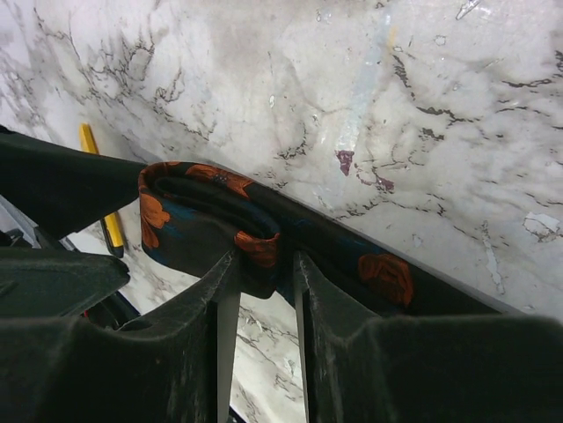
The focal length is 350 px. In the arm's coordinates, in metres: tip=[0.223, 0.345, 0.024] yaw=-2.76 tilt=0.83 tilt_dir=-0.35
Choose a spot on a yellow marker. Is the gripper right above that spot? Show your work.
Yellow marker: pixel (110, 225)
Spot straight below the gripper: (270, 259)
Gap right in the picture ≈ -0.167 m
Gap up in the picture ≈ -0.026 m, after correcting for the viewing angle (in raw pixels, the point is above the landing spot)
Picture right, in the arm's axes = (cos(yaw), sin(yaw)) = (cos(-2.76), sin(-2.76)) = (-0.928, -0.372)
Picture up, in the arm's axes = (-sin(yaw), cos(yaw)) = (0.372, -0.928)
Move = gap right × picture right + gap up × picture up = -0.167 × (-0.928, -0.372) + (-0.026) × (0.372, -0.928) = (0.145, 0.086) m
New position = tip + move = (0.223, 0.345) + (0.145, 0.086) = (0.368, 0.431) m
Distance to move = √(0.145² + 0.086²) = 0.169 m
Lined up (within 0.02 m)? 0.169 ≥ 0.02, so no
